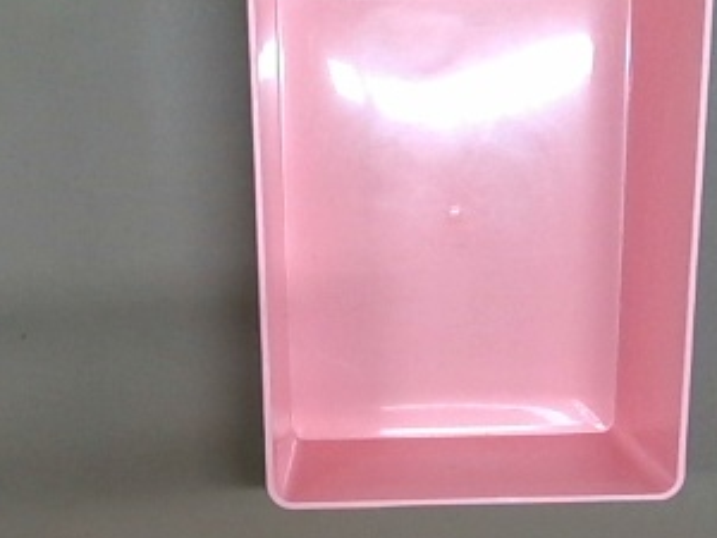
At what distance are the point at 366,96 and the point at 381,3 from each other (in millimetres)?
56

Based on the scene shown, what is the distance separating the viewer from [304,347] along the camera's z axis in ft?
2.023

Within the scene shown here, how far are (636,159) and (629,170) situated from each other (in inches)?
0.53

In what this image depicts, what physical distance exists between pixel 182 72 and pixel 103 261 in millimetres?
131

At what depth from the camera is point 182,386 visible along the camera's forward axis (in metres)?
0.617

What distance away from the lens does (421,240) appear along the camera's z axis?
0.610 m

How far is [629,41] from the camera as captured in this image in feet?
1.955

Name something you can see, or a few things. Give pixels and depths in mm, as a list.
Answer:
- pink tray (684,218): 528 mm

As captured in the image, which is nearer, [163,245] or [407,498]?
[407,498]

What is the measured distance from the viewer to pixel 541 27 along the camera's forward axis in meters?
0.594

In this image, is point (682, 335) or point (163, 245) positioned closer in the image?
point (682, 335)

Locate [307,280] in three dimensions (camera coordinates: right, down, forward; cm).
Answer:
(-3.4, 0.9, 61.1)

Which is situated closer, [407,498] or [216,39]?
[407,498]

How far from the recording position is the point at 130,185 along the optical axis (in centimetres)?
59.9

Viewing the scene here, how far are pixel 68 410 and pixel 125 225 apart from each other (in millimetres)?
133

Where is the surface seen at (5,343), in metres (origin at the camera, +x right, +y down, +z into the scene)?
(-0.238, 0.050, 0.609)

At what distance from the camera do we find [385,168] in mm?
603

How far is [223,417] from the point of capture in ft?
2.035
